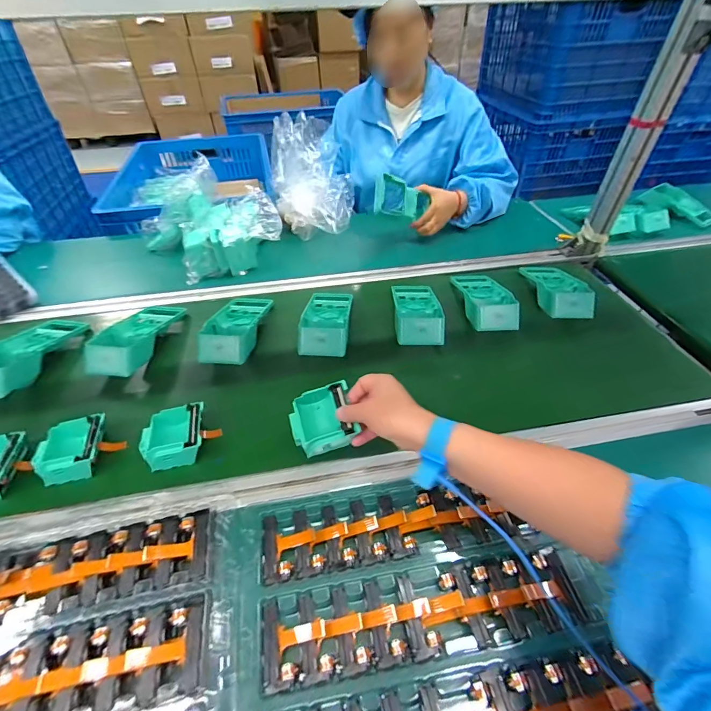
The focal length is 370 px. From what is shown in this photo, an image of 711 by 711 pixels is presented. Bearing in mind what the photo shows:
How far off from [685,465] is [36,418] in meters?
0.98

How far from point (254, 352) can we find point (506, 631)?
51.0 cm

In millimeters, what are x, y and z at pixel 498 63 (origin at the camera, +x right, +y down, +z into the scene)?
(800, -1634, 2042)

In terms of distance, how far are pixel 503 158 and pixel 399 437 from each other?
973mm

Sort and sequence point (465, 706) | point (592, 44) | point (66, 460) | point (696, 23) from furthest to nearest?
point (592, 44)
point (696, 23)
point (66, 460)
point (465, 706)

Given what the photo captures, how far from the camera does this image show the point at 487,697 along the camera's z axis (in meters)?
0.31

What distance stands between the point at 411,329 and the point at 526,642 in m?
0.42

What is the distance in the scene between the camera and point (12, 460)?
467 mm

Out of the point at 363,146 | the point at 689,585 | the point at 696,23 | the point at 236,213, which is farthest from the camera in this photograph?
the point at 363,146

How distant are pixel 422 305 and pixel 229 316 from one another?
36.8 cm

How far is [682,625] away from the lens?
213mm

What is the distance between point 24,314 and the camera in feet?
2.41

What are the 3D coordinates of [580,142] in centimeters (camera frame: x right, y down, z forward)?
(118.4, -112.2, 192.0)

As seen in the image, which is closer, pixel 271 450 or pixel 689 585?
pixel 689 585

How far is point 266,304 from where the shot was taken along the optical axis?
71.9 centimetres

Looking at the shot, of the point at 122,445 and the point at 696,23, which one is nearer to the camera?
the point at 122,445

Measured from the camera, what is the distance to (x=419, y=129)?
1.00 m

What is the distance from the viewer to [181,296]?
0.76m

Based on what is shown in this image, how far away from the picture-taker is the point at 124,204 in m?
1.16

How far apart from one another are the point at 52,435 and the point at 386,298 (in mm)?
575

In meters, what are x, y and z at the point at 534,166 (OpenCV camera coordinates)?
(0.937, -0.990, 1.916)

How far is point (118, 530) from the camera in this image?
386 millimetres
